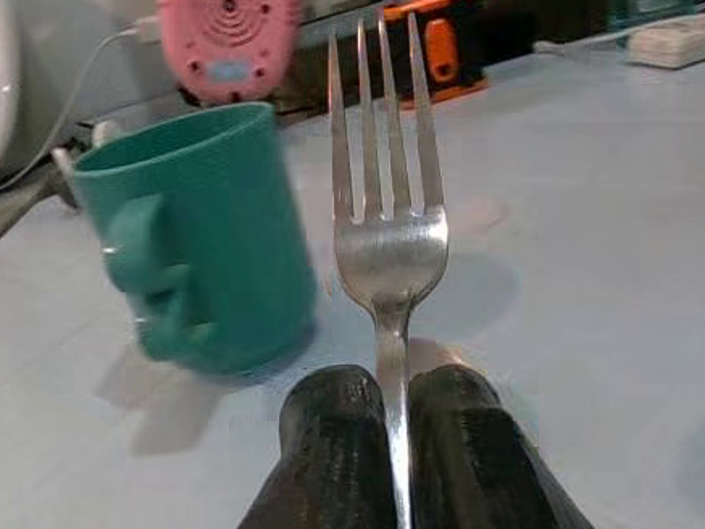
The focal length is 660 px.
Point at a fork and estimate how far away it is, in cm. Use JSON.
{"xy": [384, 224], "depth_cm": 13.0}
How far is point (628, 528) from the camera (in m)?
0.158
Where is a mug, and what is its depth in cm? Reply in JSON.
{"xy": [212, 242], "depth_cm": 21.8}
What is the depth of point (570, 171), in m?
0.363
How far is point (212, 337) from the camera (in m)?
0.234
